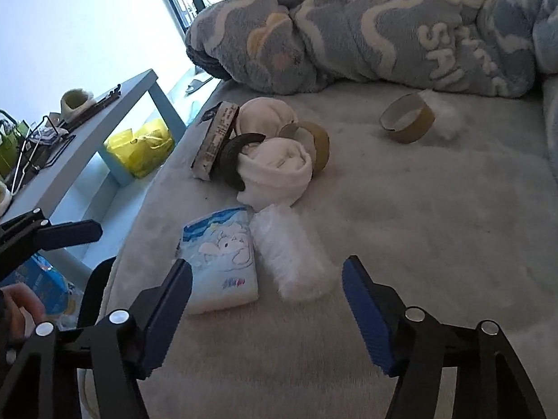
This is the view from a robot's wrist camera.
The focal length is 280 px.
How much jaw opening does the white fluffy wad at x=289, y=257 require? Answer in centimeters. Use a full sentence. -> Width-wise, the white fluffy wad at x=289, y=257 comes in at 3.5 centimeters.
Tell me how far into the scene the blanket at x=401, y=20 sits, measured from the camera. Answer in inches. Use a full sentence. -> Along the camera's viewing axis, the blanket at x=401, y=20 is 10.1 inches out.
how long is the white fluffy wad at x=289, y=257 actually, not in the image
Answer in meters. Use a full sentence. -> Tip to tip, the white fluffy wad at x=289, y=257 measures about 0.065 meters.
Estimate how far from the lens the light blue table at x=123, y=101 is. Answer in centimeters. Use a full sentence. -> From where the picture was taken, the light blue table at x=123, y=101 is about 70.7 centimeters away.
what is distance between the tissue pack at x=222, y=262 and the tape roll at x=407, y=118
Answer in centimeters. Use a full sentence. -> The vector from the tissue pack at x=222, y=262 to the tape roll at x=407, y=118 has a length of 20.8 centimeters.
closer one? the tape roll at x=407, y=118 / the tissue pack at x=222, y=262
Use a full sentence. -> Between the tape roll at x=407, y=118 and the tissue pack at x=222, y=262, the one more in the foreground is the tissue pack.
